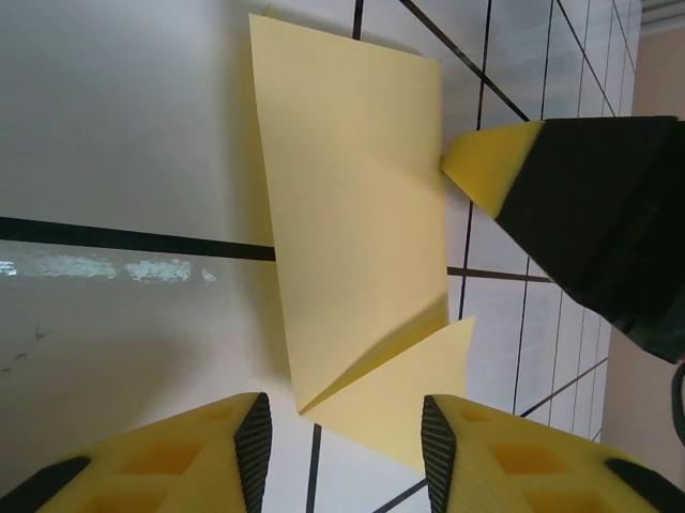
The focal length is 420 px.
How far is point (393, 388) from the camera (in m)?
0.167
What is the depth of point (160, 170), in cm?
9.3
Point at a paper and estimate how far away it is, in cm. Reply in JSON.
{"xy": [348, 109], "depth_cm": 13.4}
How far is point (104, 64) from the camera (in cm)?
8.3
